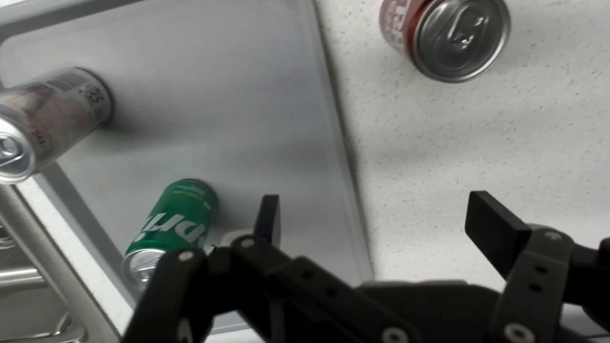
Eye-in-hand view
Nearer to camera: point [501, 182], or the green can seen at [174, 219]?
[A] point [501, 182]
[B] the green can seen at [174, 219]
[B]
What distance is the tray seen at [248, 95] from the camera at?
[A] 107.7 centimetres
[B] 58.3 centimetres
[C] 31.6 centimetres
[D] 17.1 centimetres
[C]
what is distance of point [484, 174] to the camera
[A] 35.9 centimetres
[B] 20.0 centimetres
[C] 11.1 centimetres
[A]
